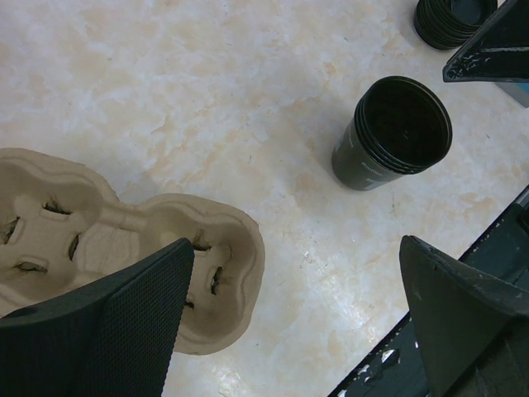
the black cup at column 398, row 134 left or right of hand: right
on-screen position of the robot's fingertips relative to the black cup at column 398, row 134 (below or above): below
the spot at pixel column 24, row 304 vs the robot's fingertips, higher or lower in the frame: lower
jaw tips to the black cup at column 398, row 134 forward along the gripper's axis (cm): 19.2
